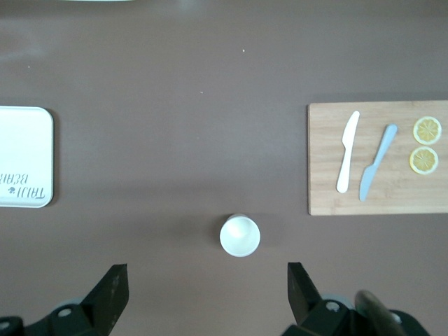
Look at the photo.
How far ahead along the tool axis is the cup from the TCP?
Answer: 15.3 inches.
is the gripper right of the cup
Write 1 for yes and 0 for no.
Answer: 0
